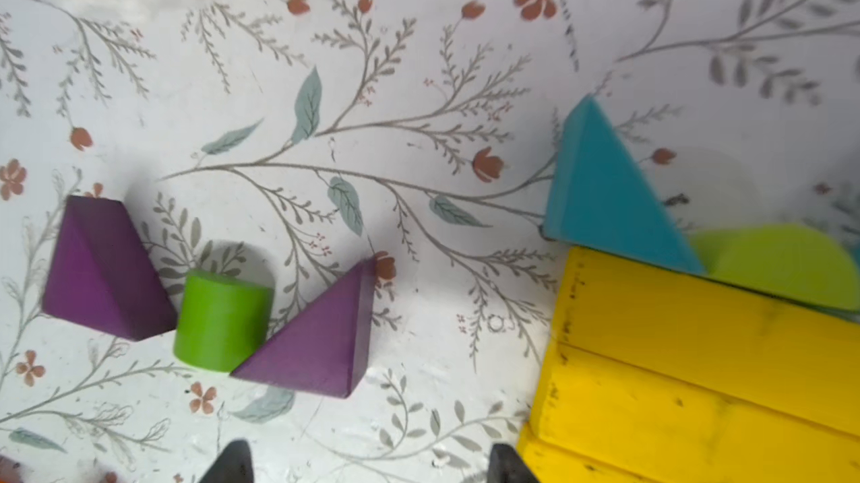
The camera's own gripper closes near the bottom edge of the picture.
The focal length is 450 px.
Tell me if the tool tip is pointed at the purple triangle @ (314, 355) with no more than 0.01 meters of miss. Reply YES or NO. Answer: NO
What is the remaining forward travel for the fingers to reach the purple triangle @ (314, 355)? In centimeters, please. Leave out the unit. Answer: 4.9
